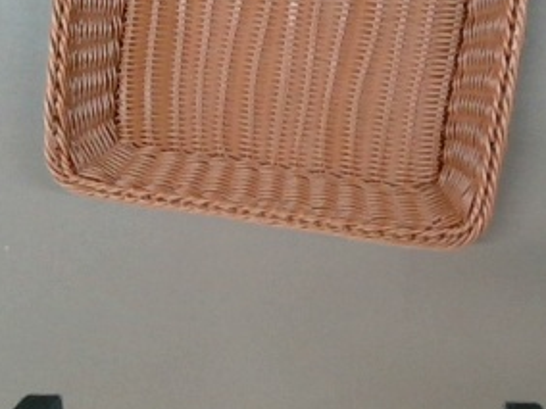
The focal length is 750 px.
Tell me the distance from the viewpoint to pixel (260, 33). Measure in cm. 60.0cm
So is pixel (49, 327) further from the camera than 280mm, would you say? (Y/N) Y
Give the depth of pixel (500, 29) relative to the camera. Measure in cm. 52.6cm
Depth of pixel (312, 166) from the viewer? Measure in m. 0.618m
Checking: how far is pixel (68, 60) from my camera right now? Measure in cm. 57.1cm
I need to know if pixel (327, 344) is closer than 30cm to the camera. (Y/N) N
